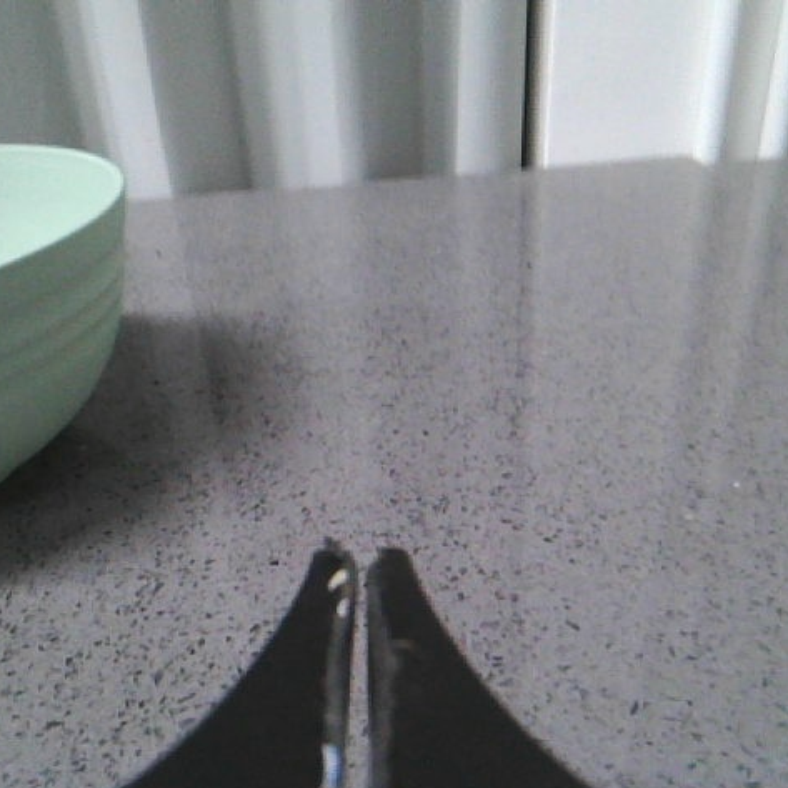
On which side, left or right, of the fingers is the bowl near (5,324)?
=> left
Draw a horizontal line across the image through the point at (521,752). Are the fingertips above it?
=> yes
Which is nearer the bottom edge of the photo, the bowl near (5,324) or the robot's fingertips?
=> the robot's fingertips
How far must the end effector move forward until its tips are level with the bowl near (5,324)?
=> 120 mm
